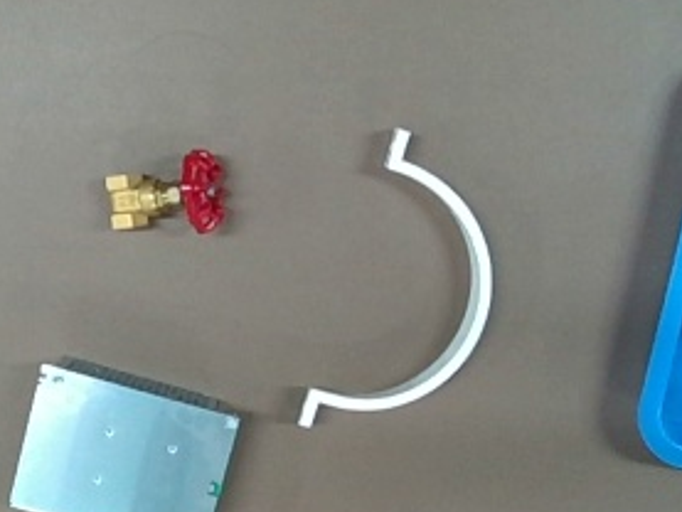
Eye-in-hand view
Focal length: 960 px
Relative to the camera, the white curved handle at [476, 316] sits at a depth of 602 mm.
